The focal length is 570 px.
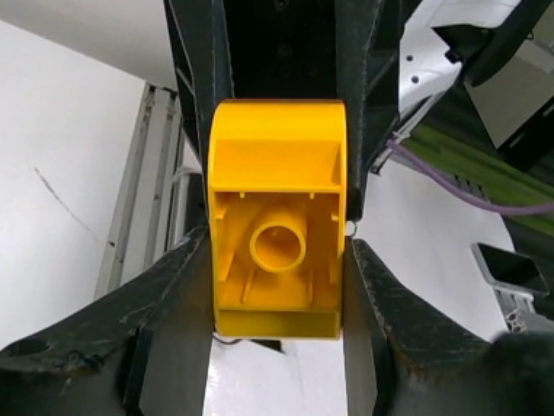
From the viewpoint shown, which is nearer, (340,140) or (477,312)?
(340,140)

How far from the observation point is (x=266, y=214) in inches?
5.32

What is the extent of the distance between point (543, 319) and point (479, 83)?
0.460 metres

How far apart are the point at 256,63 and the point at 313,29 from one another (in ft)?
0.080

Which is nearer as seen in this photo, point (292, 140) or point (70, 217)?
point (292, 140)

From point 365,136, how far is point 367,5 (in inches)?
1.52

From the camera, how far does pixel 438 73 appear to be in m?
0.513

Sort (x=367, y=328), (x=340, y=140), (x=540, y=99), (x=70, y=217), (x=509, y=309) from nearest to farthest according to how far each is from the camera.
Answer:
(x=367, y=328) → (x=340, y=140) → (x=70, y=217) → (x=509, y=309) → (x=540, y=99)

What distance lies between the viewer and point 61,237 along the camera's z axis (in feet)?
1.762

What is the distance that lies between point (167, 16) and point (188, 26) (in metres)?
0.026

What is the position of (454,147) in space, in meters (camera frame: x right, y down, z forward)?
(1.013, -0.346, 3.205)

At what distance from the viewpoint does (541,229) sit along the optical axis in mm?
3137

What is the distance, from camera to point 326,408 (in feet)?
1.867

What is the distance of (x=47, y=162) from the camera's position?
585 millimetres

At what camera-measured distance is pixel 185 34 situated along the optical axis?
169 mm

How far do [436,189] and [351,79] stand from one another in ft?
2.729

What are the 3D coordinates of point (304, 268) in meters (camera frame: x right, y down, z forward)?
(0.007, 0.014, 0.139)

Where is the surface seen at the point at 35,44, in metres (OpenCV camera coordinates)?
(-0.288, -0.196, 0.684)

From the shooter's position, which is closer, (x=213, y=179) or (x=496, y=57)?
(x=213, y=179)

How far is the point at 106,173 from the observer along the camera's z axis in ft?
2.020

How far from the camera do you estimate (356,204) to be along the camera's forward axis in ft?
0.521

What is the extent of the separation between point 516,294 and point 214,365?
0.548 metres

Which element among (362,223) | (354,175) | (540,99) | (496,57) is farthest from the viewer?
(540,99)
